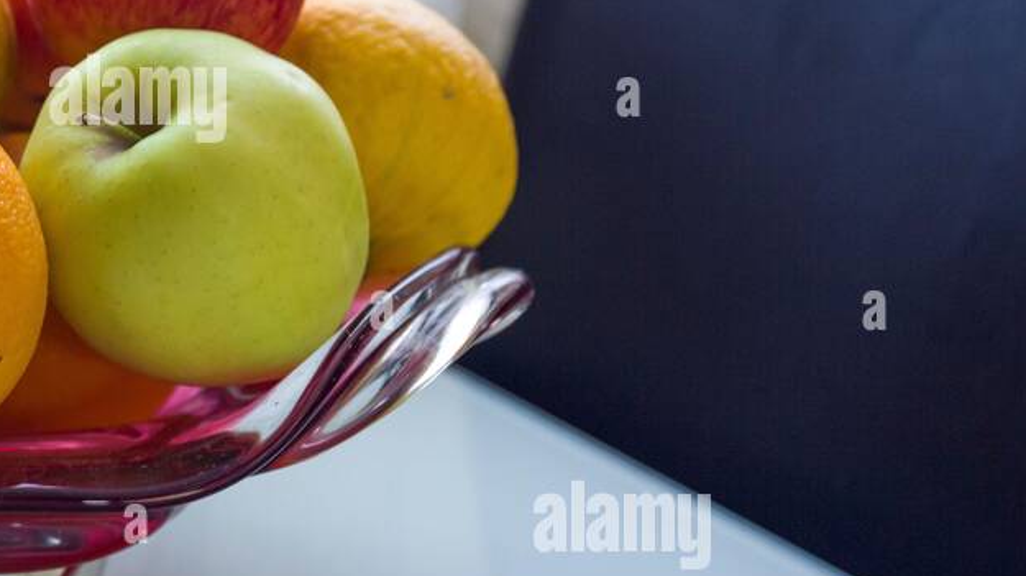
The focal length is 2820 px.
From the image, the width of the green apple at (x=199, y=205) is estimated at 3.0 inches.
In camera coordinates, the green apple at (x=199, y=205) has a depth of 24.7 inches.
